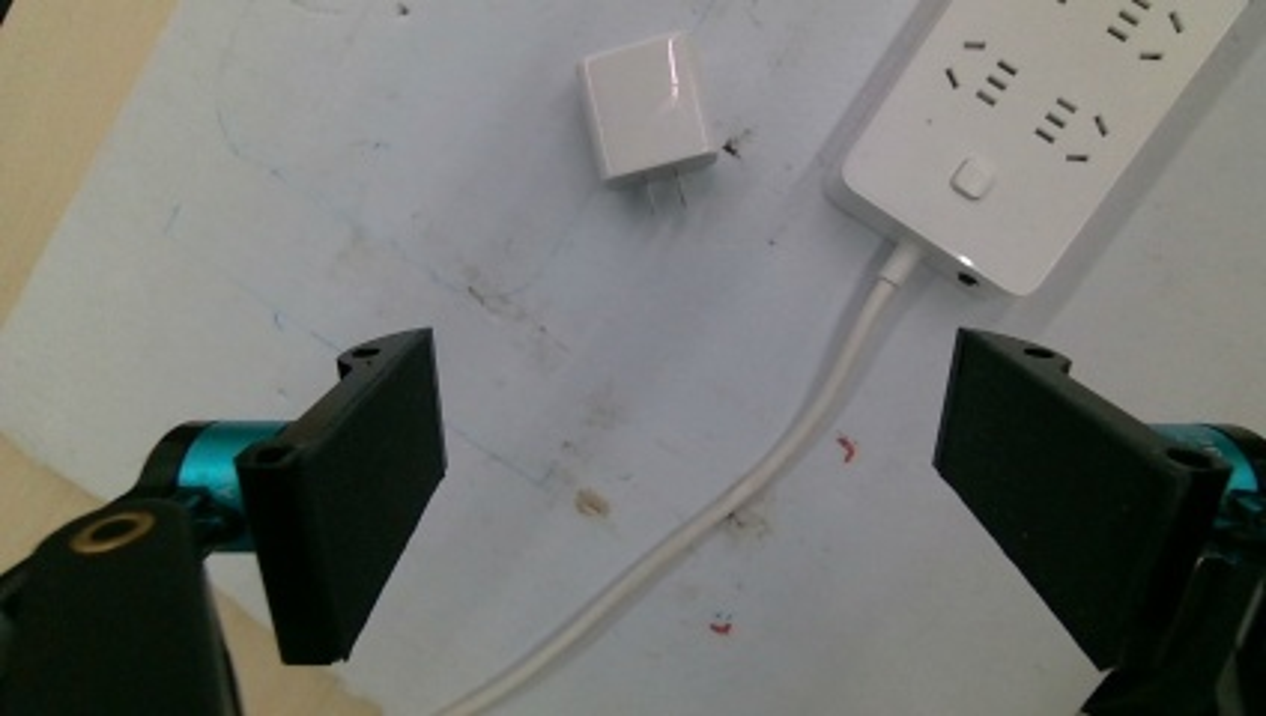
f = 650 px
Operator: The white square plug adapter seen at x=640, y=79 needs to end up where the power strip seen at x=1031, y=93 is; how far left/right, up/down and forward/back should it go by the camera's axes? (in metres) Count right and up and forward as positive.
Robot: 0.141, -0.010, -0.012
Operator: If the gripper fingers can only open to 0.019 meters, is the white square plug adapter narrow enough to fit between them? Return a boolean.
Robot: false
